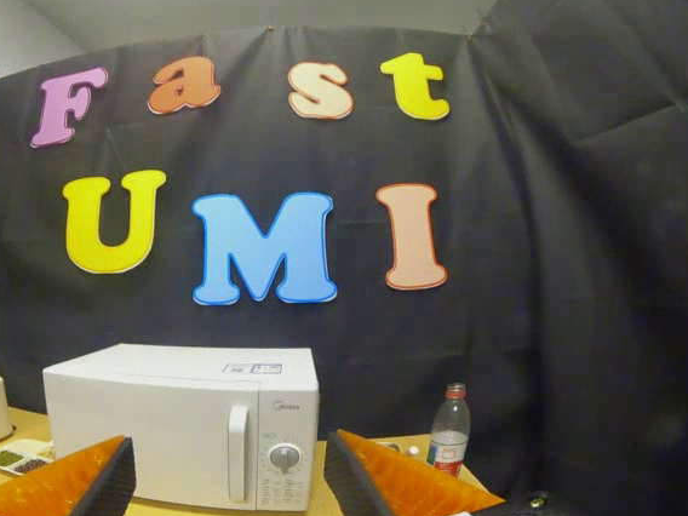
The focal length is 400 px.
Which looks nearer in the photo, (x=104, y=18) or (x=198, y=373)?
(x=198, y=373)

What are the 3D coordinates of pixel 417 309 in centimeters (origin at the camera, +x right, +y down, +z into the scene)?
(18.1, 13.7, 94.5)

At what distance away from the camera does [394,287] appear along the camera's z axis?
0.950m

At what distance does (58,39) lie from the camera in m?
1.700

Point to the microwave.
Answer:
(184, 425)

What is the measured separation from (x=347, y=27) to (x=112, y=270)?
113.2 cm

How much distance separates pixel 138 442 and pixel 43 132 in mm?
1087

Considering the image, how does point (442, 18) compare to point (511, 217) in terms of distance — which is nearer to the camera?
point (511, 217)

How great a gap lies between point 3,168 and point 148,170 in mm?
507

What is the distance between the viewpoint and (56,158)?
89.7 cm

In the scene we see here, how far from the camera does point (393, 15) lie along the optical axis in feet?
6.965

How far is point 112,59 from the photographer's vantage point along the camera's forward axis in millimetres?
986

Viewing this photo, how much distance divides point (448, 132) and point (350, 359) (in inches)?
29.18

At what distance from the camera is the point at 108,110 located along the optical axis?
951mm

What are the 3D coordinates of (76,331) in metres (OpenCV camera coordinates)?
(-0.668, 0.212, 0.824)

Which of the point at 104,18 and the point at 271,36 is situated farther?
the point at 104,18

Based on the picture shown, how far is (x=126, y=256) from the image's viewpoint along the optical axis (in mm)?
880

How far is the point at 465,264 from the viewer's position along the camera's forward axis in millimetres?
971
